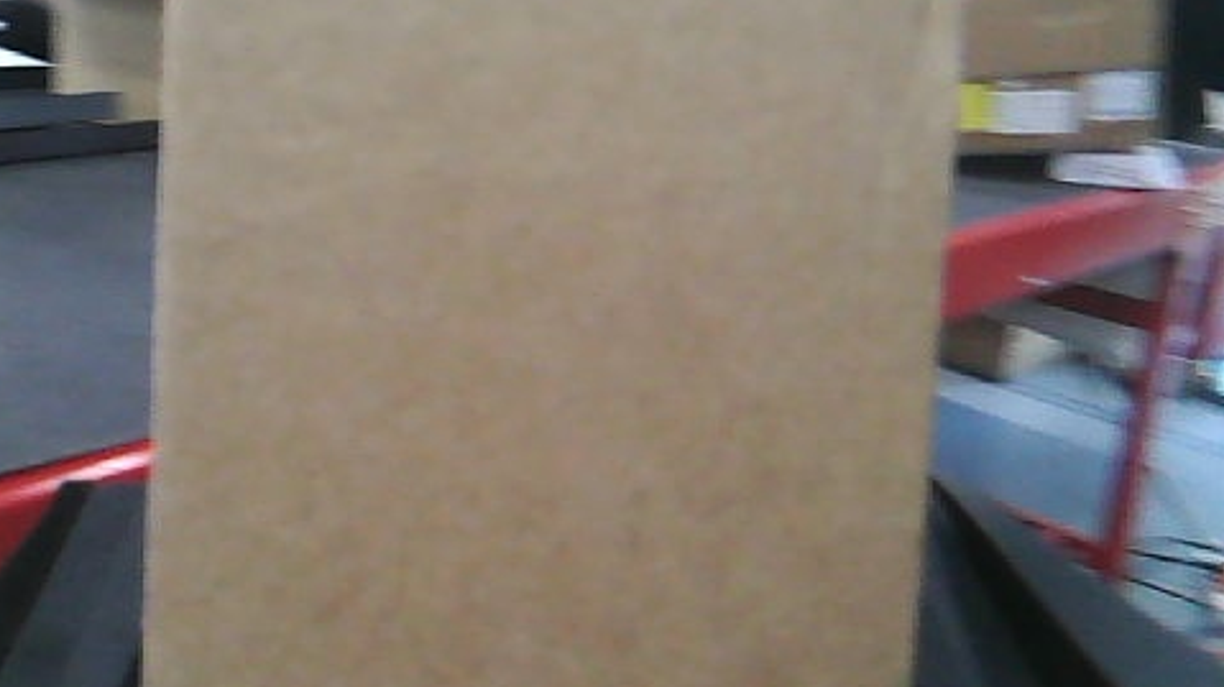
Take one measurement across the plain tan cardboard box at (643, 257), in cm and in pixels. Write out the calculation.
Physical size ~ 4.8 cm
Opposite edges: (160, 238), (939, 270)
Apparent size = sqrt((939 - 160)**2 + (270 - 238)**2) = 780 px
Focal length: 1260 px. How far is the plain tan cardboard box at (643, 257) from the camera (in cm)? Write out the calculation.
Depth = focal length * physical size / apparent size = 1260 * 4.8 / 780 = 7.8 cm
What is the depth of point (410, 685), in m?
0.08
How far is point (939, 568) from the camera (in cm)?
9.2
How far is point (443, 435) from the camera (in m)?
0.07
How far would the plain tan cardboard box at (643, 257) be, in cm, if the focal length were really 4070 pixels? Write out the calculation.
Depth = focal length * physical size / apparent size = 4070 * 4.8 / 780 = 25.0 cm
